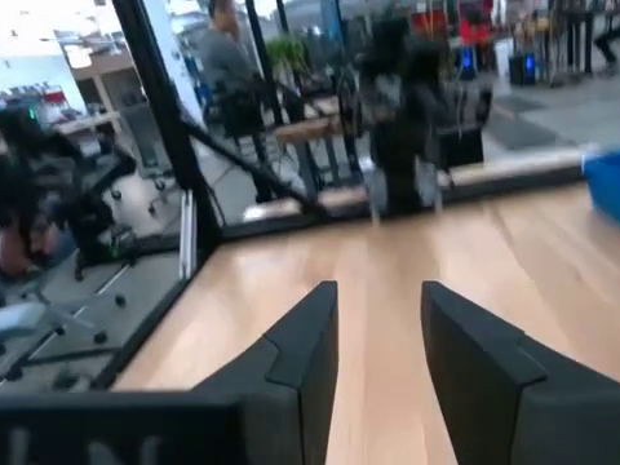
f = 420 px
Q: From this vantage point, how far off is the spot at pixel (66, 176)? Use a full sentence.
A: The spot at pixel (66, 176) has a depth from the camera of 0.824 meters.
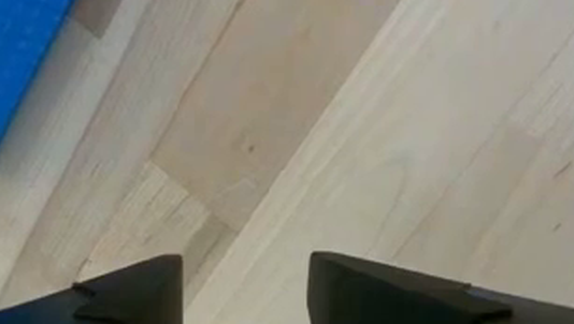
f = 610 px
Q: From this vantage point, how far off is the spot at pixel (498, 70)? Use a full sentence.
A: The spot at pixel (498, 70) has a depth from the camera of 0.197 meters.
